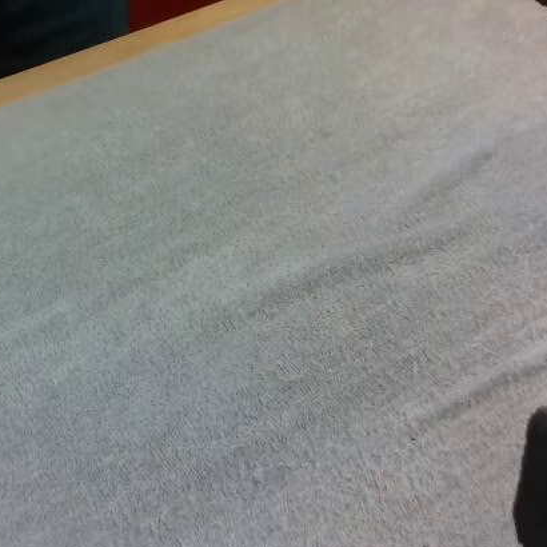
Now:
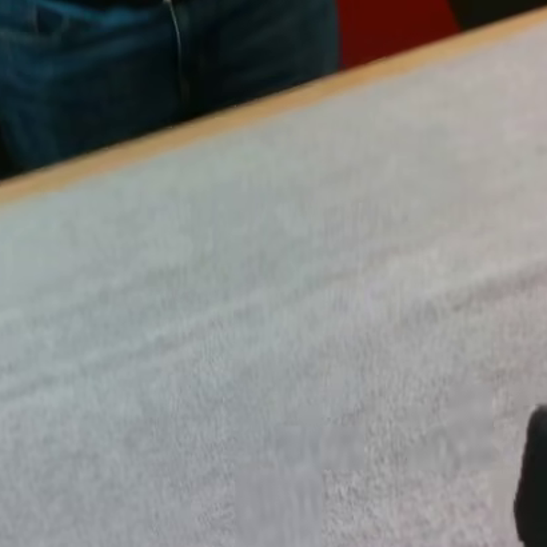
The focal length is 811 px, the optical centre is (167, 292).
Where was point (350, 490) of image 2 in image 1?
[160, 523]
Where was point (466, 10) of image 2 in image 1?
out of view
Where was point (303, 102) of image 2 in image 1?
[95, 65]
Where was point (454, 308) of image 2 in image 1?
[249, 314]
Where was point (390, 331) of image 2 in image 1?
[192, 342]
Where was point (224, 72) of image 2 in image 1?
[9, 24]
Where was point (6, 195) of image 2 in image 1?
out of view
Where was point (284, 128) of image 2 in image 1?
[78, 99]
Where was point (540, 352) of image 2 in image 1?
[326, 360]
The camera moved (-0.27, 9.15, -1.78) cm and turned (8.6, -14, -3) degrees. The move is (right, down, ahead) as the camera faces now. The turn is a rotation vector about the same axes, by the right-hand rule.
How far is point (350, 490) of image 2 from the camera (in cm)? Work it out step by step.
Match in image 1: (160, 523)
Lens distortion: small
Without the rotation = (160, 523) rotated by (-8.6, 14, 3) degrees = (351, 675)
Shift in y = 675 - 490 = 185 px
Pixels from centre = 675 - 292 = 383 px
Depth = (focal length * move down - pixels from centre * move ahead) / shift = (811 * 9.15 - 383 * (-1.78)) / 185 = (7420.65 - (-681.74)) / 185 = 8102.39 / 185 = 43.8 cm
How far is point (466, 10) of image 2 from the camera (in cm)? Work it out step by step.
Match in image 1: out of view, so can't triangulate
Depth ~ 116.0 cm
